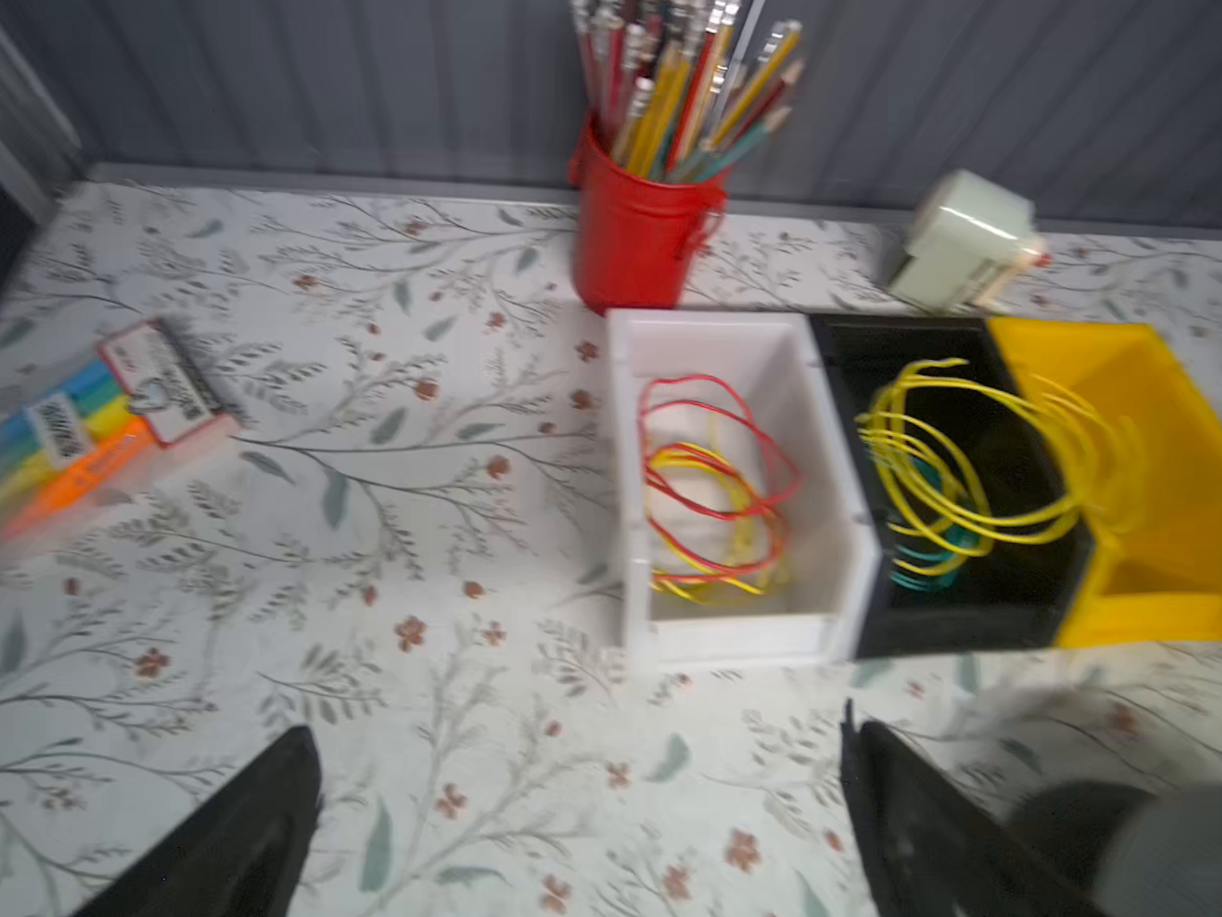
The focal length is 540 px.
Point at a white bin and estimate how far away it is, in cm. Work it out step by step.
Location: (802, 624)
Edge pixels: (735, 313), (756, 665)
Size in pixels = √((756 − 735)² + (665 − 313)²) = 353 px
Physical size ≈ 18.3 cm
Distance from the camera = focal length × physical size / size in pixels = 540 × 18.3 / 353 = 28.0 cm
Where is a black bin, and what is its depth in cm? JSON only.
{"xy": [1004, 604], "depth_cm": 29.1}
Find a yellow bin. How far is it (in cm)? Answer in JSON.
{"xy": [1180, 578], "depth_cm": 32.9}
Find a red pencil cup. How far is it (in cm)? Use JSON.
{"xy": [648, 222], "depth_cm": 33.2}
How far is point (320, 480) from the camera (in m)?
0.328
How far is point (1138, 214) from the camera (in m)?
0.557
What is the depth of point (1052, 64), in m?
0.428
